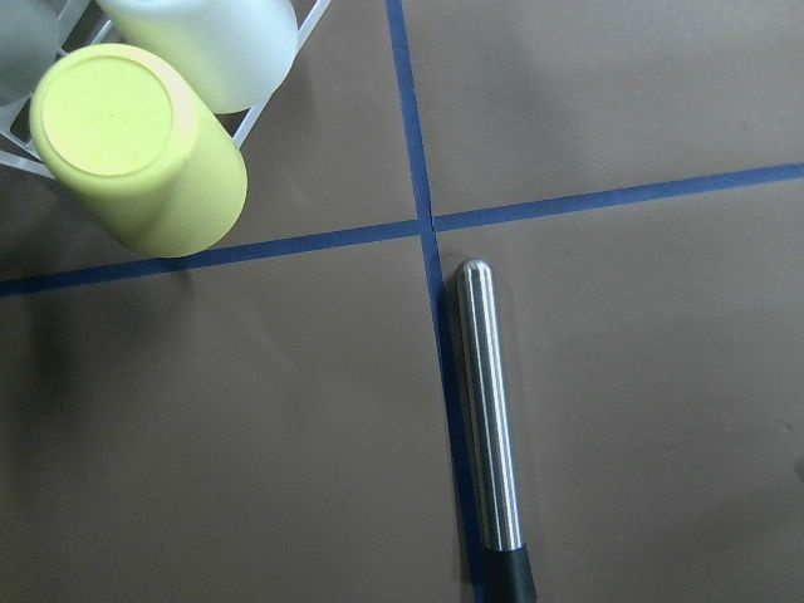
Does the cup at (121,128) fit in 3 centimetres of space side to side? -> No.
